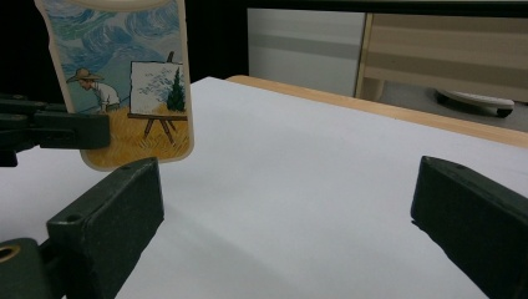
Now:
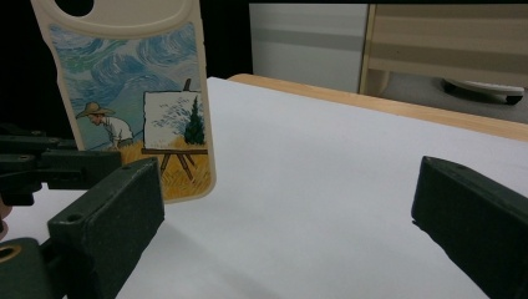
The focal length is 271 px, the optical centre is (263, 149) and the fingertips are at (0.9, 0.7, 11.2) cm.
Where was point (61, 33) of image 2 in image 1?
[54, 1]
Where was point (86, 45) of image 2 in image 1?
[78, 15]
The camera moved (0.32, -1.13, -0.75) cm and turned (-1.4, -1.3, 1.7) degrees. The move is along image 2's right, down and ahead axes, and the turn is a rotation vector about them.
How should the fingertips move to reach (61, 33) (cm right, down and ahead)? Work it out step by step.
Match in image 1: (54, 1)
Lens distortion: small
Without the rotation = (54, 1) rotated by (1.4, 1.3, -1.7) degrees = (57, 1)
Shift in y = 1 - 33 = -32 px
Pixels from centre = 1 - 149 = -148 px
Depth = (focal length * move down - pixels from centre * move ahead) / shift = (271 * (-1.13) - (-148) * (-0.75)) / (-32) = (-306.23 - 111) / (-32) = -417.23 / (-32) = 13.0 cm
Right of the camera = (x - centre x) * depth / focal length = (61 - 263) * 13.0 / 271 = -9.7 cm
Down from the camera = (y - centre y) * depth / focal length = (33 - 149) * 13.0 / 271 = -5.6 cm
From the fingertips = (right, down, depth) - fingertips = (-9.7, -5.6, 13.0) - (0.9, 0.7, 11.2) = (-10.6, -6.3, 1.8) cm
Would closing now pinch that exact spot? no
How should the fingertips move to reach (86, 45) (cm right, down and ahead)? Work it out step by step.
Match in image 1: (78, 15)
Lens distortion: small
Without the rotation = (78, 15) rotated by (1.4, 1.3, -1.7) degrees = (81, 14)
Shift in y = 14 - 45 = -31 px
Pixels from centre = 14 - 149 = -135 px
Depth = (focal length * move down - pixels from centre * move ahead) / shift = (271 * (-1.13) - (-135) * (-0.75)) / (-31) = (-306.23 - 101.25) / (-31) = -407.48 / (-31) = 13.1 cm
Right of the camera = (x - centre x) * depth / focal length = (86 - 263) * 13.1 / 271 = -8.6 cm
Down from the camera = (y - centre y) * depth / focal length = (45 - 149) * 13.1 / 271 = -5.0 cm
From the fingertips = (right, down, depth) - fingertips = (-8.6, -5.0, 13.1) - (0.9, 0.7, 11.2) = (-9.5, -5.7, 1.9) cm
Would closing now pinch that exact spot? no
